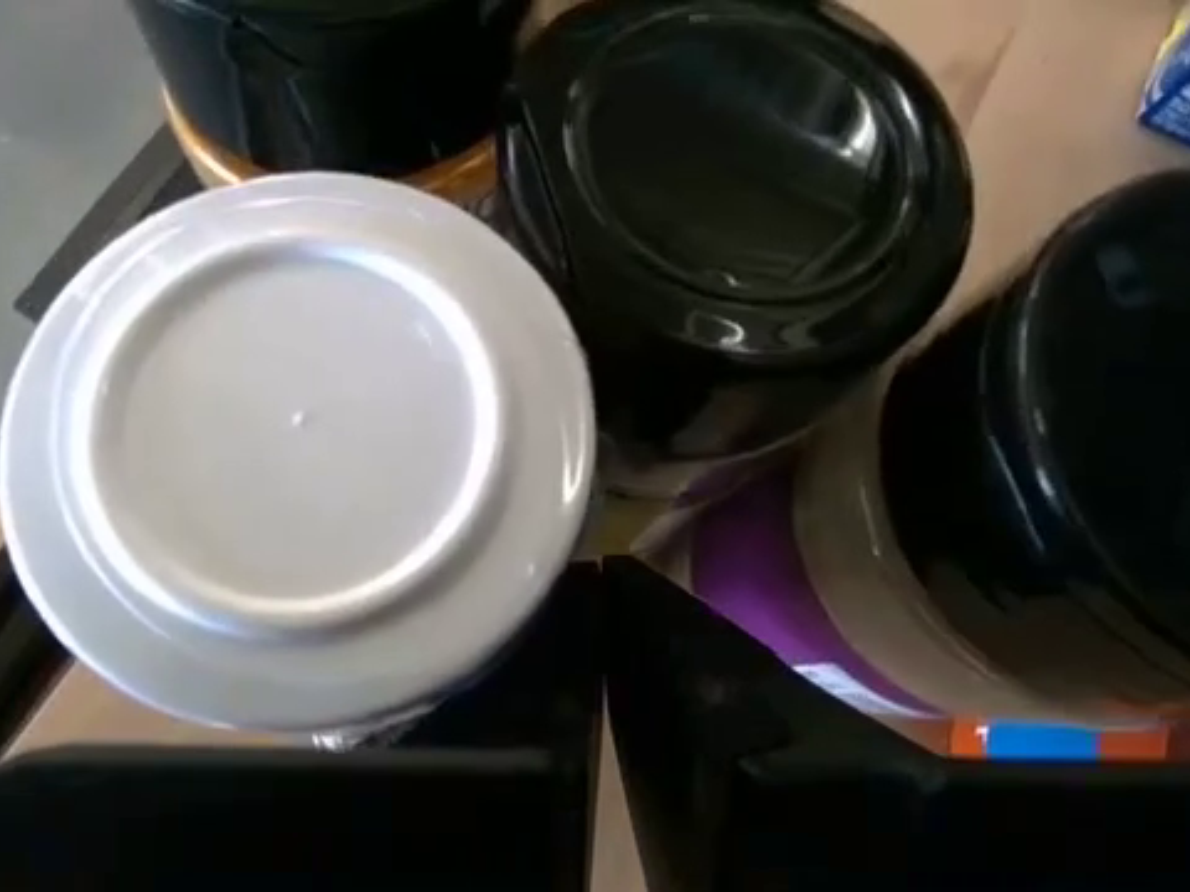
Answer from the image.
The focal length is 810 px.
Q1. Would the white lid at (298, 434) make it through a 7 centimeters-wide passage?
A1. Yes.

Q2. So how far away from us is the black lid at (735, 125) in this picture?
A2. 7.3 centimeters.

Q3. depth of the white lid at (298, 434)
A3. 6.5 centimeters.

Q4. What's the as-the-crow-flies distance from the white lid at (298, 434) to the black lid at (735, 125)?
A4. 4.8 centimeters.

